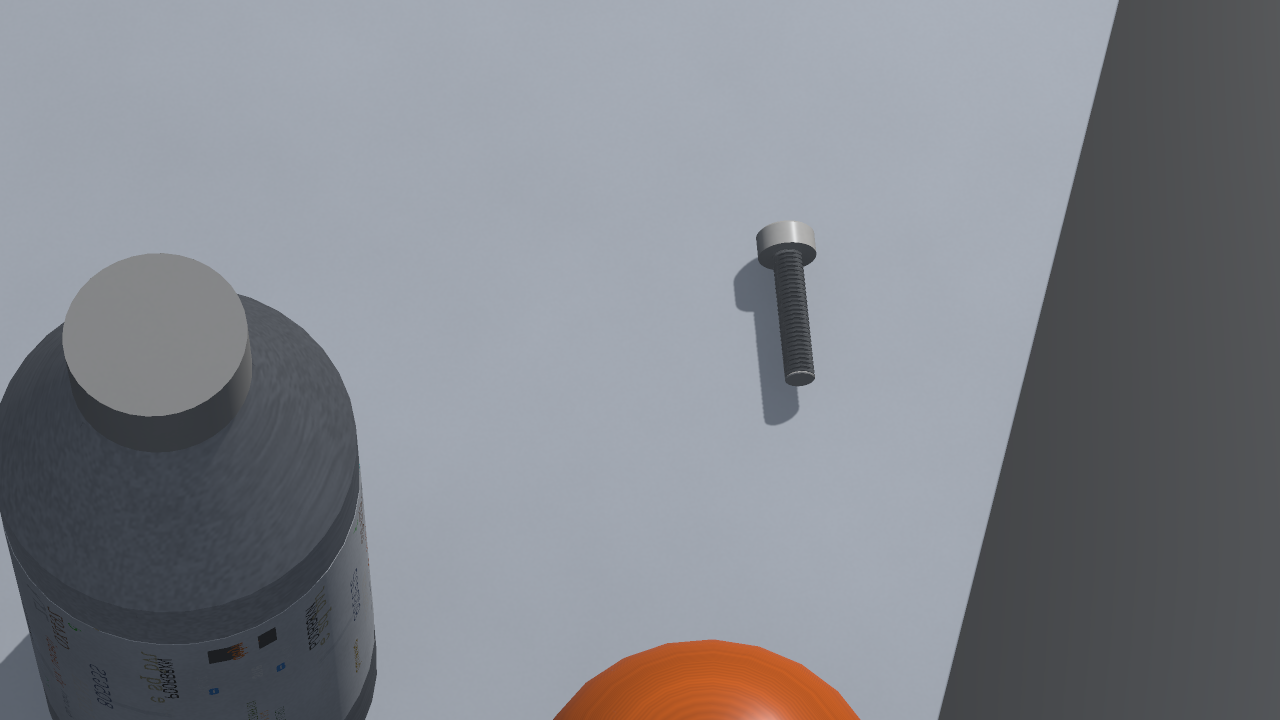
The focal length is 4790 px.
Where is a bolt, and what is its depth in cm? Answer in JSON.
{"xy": [788, 264], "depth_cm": 92.6}
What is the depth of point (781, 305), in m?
0.92
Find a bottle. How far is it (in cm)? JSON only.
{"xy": [187, 507], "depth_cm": 79.0}
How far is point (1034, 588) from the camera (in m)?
0.90
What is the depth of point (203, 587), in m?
0.80
